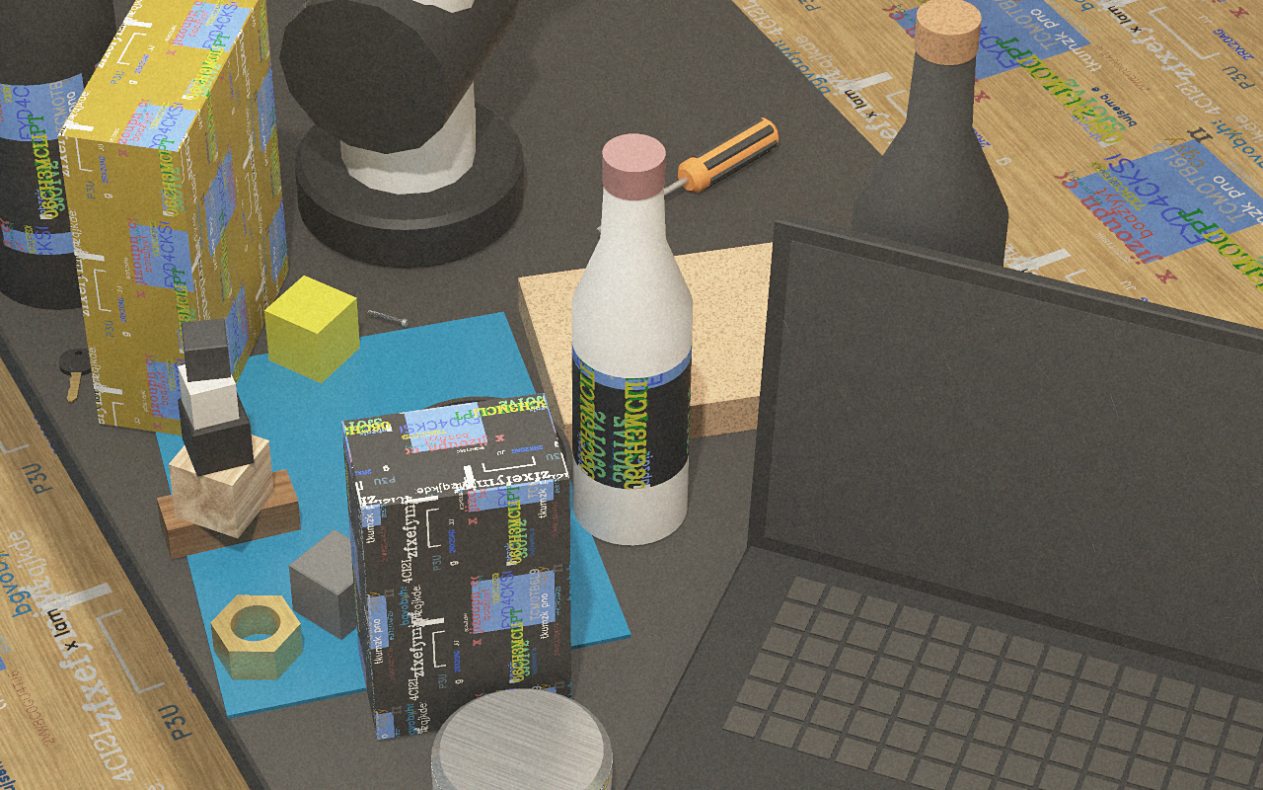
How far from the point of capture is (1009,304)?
1.45 meters

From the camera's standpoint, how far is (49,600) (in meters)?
2.45

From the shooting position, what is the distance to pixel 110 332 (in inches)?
63.64

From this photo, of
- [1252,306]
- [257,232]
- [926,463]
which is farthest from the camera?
[1252,306]

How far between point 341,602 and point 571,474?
16.9 centimetres

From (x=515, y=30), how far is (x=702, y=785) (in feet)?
2.11

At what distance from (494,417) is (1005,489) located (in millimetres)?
257

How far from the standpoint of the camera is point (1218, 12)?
3072mm

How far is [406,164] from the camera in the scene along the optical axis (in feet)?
5.74

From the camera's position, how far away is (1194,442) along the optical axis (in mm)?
1451

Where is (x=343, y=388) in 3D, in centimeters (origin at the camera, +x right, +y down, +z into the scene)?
(-15.7, -0.4, 168.7)

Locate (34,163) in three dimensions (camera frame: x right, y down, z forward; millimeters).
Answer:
(-323, -125, 1669)

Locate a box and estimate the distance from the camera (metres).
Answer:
[458, 557], 1.425 metres

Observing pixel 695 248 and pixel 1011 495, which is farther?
pixel 695 248

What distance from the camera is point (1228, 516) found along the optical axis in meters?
1.47

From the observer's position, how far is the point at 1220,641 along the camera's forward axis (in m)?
1.51

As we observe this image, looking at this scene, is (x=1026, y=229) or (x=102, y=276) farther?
(x=1026, y=229)

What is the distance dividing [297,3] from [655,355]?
0.55 metres
